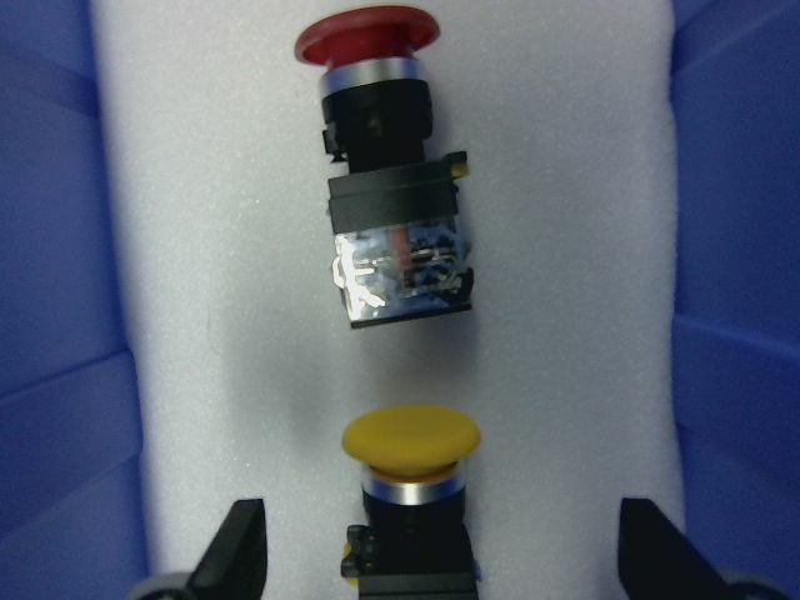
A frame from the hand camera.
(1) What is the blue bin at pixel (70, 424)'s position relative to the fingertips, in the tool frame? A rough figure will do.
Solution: It's 10 centimeters left, 3 centimeters up and 1 centimeter back.
